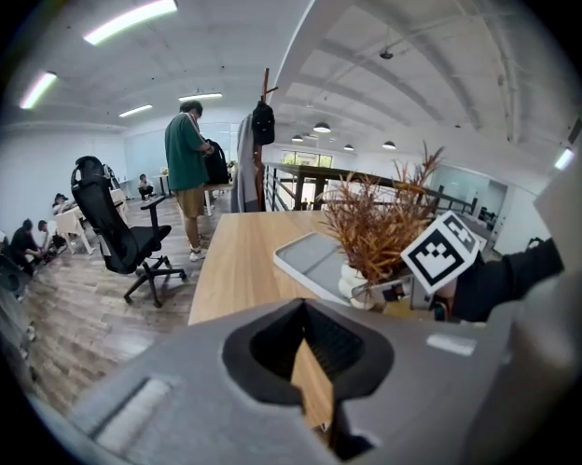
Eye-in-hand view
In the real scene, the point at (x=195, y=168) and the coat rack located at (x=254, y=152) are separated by 67 cm, point to point.
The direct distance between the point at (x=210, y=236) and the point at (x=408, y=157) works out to 732 cm.
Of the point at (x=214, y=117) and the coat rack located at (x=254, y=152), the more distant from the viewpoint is the point at (x=214, y=117).
